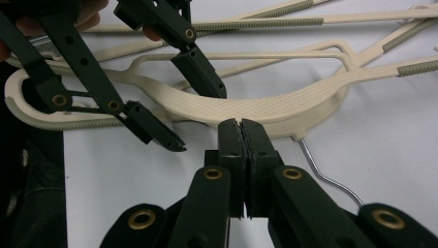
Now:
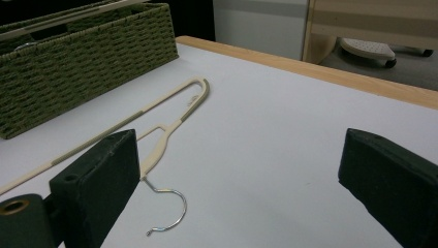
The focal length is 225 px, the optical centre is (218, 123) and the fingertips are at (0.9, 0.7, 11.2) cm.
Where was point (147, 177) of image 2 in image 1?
[306, 137]
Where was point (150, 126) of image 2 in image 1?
[322, 39]
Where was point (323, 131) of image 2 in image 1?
out of view
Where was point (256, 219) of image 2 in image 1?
out of view
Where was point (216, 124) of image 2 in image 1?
out of view
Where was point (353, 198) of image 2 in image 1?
out of view
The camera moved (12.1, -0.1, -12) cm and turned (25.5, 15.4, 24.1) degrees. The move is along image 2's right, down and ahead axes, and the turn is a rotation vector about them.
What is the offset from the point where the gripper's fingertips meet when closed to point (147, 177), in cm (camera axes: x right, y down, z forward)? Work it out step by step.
In image 1: (306, 137)
Lens distortion: small
Without the rotation = (306, 137) rotated by (-25.5, -15.4, -24.1) degrees = (267, 212)
Parallax in x = 267 - 147 = 120 px
Pixels from centre = 267 - 218 = 49 px
Depth = (focal length · move right - pixels from centre · move ahead) / parallax = (225 · 12.1 - 49 · (-12)) / 120 = (2722.5 - (-588)) / 120 = 3310.5 / 120 = 27.6 cm
Right of the camera = (x - centre x) · depth / focal length = (147 - 218) · 27.6 / 225 = -8.7 cm
Down from the camera = (y - centre y) · depth / focal length = (177 - 123) · 27.6 / 225 = 6.6 cm
Offset = (right, down, depth) - fingertips = (-8.7, 6.6, 27.6) - (0.9, 0.7, 11.2) = (-9.6, 5.9, 16.4) cm
Would the fingertips close on that exact spot? no
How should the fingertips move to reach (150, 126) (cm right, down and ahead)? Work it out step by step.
In image 1: (322, 39)
Lens distortion: small
Without the rotation = (322, 39) rotated by (-25.5, -15.4, -24.1) degrees = (234, 124)
Parallax in x = 234 - 150 = 84 px
Pixels from centre = 234 - 218 = 16 px
Depth = (focal length · move right - pixels from centre · move ahead) / parallax = (225 · 12.1 - 16 · (-12)) / 84 = (2722.5 - (-192)) / 84 = 2914.5 / 84 = 34.7 cm
Right of the camera = (x - centre x) · depth / focal length = (150 - 218) · 34.7 / 225 = -10.5 cm
Down from the camera = (y - centre y) · depth / focal length = (126 - 123) · 34.7 / 225 = 0.5 cm
Offset = (right, down, depth) - fingertips = (-10.5, 0.5, 34.7) - (0.9, 0.7, 11.2) = (-11.4, -0.2, 23.5) cm
Would the fingertips close on that exact spot? no
